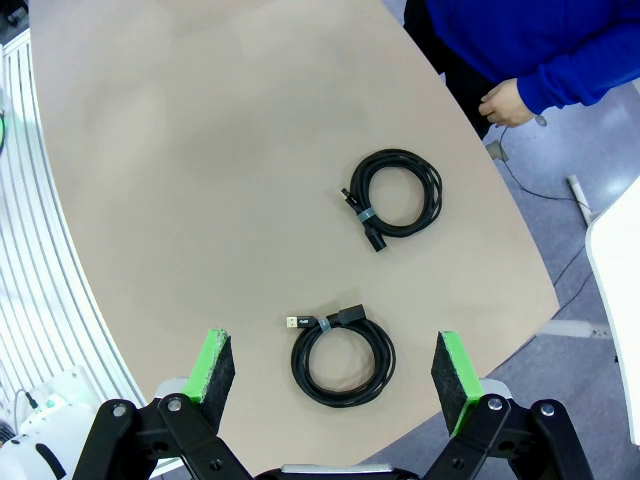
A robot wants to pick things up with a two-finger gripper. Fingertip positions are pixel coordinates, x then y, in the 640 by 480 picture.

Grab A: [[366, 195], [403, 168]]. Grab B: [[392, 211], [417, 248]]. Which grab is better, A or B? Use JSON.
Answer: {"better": "B", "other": "too_narrow"}

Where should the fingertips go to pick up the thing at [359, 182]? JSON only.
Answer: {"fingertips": [[359, 151], [382, 178]]}

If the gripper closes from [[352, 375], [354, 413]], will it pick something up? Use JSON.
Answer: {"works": true}

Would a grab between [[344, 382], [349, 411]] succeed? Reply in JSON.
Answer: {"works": true}

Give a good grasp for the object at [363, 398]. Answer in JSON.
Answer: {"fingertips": [[356, 344], [378, 317]]}

